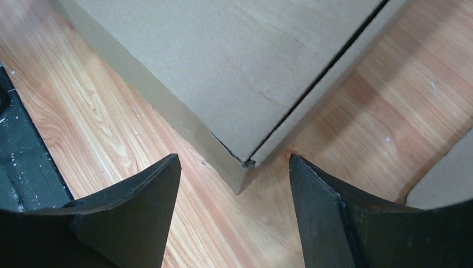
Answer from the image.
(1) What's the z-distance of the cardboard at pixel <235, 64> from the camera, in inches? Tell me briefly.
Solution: It's 4.8 inches away.
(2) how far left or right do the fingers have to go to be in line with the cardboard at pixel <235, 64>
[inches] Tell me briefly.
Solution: I'd say 0.3 inches to the right.
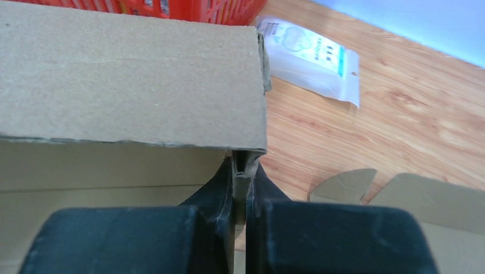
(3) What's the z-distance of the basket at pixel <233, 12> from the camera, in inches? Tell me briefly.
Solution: It's 10.6 inches away.
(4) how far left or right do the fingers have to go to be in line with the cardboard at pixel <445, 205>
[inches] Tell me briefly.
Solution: I'd say 8.5 inches to the right.
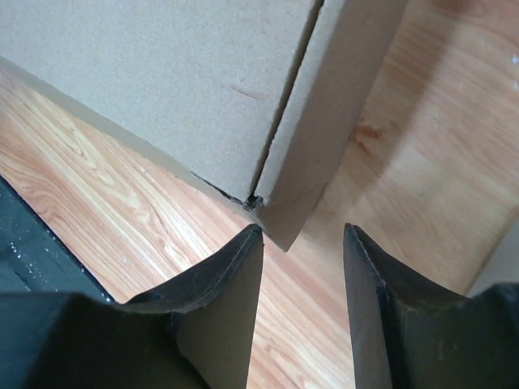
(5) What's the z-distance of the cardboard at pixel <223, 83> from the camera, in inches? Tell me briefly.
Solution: It's 4.0 inches away.
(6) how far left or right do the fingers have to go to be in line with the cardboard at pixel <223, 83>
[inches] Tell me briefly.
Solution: I'd say 0.7 inches to the left.
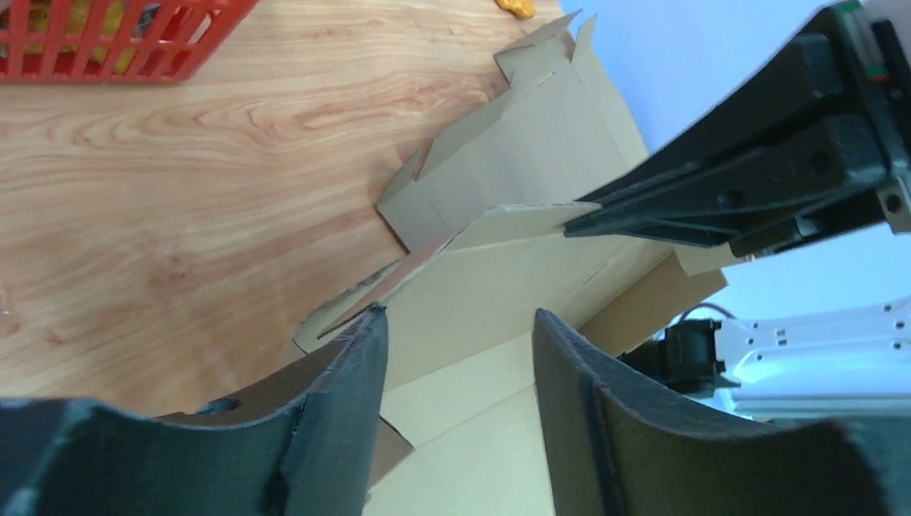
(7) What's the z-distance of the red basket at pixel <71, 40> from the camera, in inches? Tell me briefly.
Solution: It's 9.7 inches away.
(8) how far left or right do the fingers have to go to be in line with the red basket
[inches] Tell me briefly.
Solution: I'd say 8.3 inches to the left.
